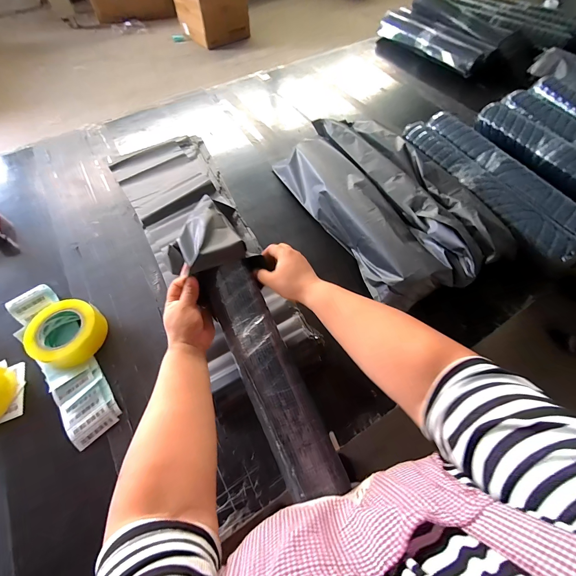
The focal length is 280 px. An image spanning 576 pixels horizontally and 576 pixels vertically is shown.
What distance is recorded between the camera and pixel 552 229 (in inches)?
24.43

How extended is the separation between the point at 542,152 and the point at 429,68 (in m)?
0.776

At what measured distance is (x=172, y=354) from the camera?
0.405 m

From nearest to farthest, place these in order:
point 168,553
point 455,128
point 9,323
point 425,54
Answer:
point 168,553 → point 9,323 → point 455,128 → point 425,54

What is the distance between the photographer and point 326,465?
404mm

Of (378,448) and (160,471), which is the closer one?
(160,471)

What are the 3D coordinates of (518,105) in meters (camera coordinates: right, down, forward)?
(0.756, -0.597, 0.932)

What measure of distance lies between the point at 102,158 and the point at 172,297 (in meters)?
0.699

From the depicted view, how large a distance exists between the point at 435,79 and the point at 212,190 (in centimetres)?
124.0

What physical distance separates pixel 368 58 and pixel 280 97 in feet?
1.784

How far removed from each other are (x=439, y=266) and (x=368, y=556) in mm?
476

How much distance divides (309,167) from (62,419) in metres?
0.746

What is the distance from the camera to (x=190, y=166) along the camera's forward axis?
32.39 inches

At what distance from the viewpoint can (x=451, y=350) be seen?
1.084ft

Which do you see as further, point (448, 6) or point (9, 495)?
point (448, 6)

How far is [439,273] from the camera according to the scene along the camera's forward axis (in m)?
0.550

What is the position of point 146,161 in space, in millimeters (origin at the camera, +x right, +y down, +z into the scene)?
(-412, -367, 826)

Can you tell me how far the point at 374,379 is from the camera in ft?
1.249

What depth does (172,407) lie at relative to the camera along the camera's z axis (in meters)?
0.354

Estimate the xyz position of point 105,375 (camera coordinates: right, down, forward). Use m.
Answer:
(-0.348, 0.167, 0.541)

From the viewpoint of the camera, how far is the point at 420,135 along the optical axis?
809mm

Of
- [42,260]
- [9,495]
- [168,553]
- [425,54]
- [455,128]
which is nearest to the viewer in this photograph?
[168,553]

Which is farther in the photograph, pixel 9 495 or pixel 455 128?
pixel 455 128
